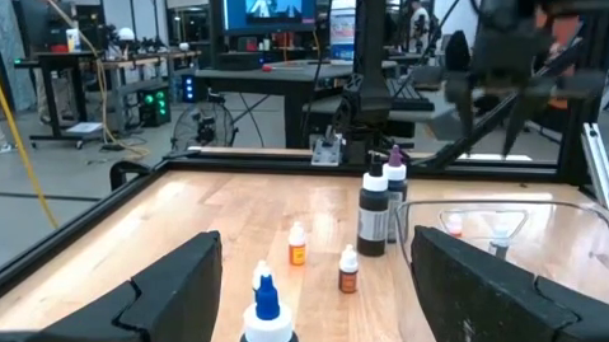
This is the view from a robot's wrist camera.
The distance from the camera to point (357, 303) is 399 mm.
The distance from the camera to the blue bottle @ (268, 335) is 227 mm.
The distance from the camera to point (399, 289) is 423 mm.
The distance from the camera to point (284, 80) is 1126 mm.
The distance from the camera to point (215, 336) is 351 mm.
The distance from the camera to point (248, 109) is 3393 mm.
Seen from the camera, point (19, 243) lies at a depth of 2065 mm.
